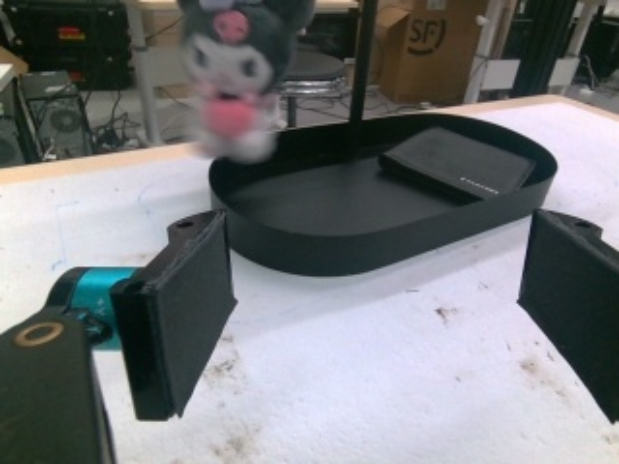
(1) Checking: how far is the tray located at [318, 256] from my camera right now in cm?
Solution: 24.4 cm.
(2) Need the farther of pixel [391, 51] and pixel [223, 345] from the camera.
Solution: Pixel [391, 51].
(3) Which one is deeper in the image, pixel [618, 95] or pixel [281, 385]?
Solution: Pixel [618, 95].
(4) Measure the tray located at [318, 256] to pixel [501, 260], straight line. [cm]
Solution: 12.7 cm.
(5) Based on this photo, what's the distance between pixel [598, 273] and pixel [618, 95] in cm?
Solution: 398.1 cm.
(6) Compute the depth of pixel [501, 260] in camera coordinates. [cm]
Solution: 27.3 cm.
(7) Measure how much further back pixel [115, 58] is relative to pixel [598, 273]. [cm]
Solution: 229.2 cm.
